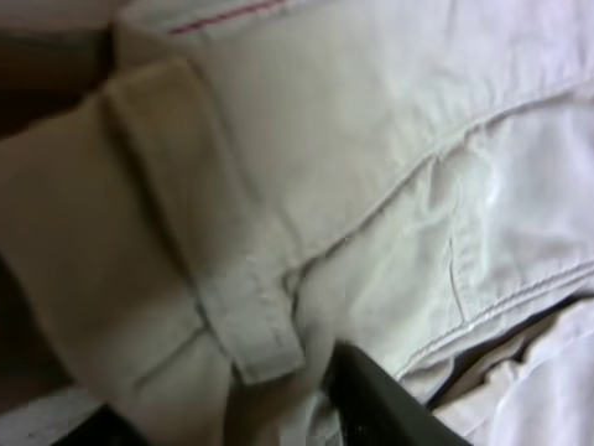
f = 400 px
The actual distance between the surface at (x=279, y=53) and the surface at (x=488, y=155) is close to 5.9 cm.
The actual distance between the surface at (x=535, y=305) and the surface at (x=383, y=362) is close to 5.1 cm.
The actual distance between the surface at (x=374, y=156) and the surface at (x=133, y=45) is close to 5.3 cm.
From the camera's viewpoint, the closer of the surface at (x=79, y=262) and the surface at (x=535, y=305) is the surface at (x=79, y=262).
